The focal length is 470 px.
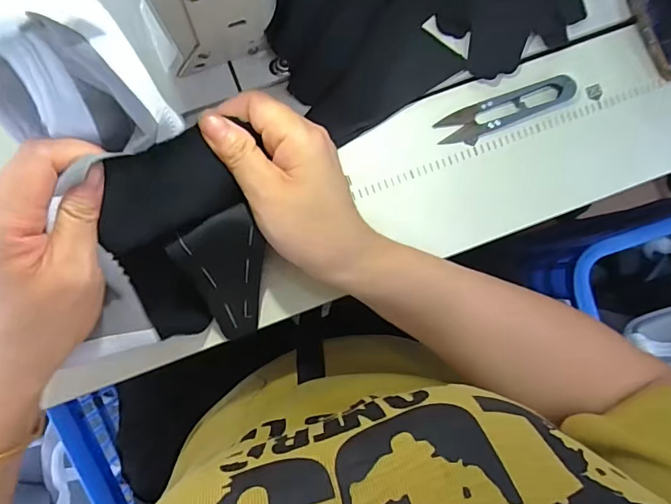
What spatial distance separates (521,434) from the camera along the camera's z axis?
0.642ft

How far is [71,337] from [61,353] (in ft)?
0.033

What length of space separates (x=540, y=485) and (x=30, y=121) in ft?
0.870

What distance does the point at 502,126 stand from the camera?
13.29 inches

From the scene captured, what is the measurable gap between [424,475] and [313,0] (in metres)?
0.270

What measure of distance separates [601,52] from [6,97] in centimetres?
37.9

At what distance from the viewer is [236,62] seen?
1.027ft

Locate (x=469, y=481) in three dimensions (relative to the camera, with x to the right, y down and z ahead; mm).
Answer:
(51, 87, 179)

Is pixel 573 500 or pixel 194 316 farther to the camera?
pixel 194 316

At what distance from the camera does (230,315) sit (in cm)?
31.1

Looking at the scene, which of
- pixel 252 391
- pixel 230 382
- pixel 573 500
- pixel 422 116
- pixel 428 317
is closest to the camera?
pixel 573 500

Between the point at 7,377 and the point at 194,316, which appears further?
the point at 194,316

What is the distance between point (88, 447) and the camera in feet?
1.540

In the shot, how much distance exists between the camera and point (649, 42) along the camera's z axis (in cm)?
34.1

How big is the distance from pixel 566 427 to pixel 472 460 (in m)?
0.129

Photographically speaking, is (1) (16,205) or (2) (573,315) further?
(2) (573,315)

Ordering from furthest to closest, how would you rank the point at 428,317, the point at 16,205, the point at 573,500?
the point at 428,317, the point at 16,205, the point at 573,500

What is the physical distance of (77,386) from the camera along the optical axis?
12.37 inches

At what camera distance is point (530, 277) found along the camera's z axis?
61.6cm

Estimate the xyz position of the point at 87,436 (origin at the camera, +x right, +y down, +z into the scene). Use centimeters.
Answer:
(-25.2, 18.7, 47.5)

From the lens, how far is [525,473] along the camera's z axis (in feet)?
0.584

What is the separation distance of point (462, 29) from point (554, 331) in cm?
21.5

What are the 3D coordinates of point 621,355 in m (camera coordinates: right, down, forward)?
(0.181, 0.065, 0.296)
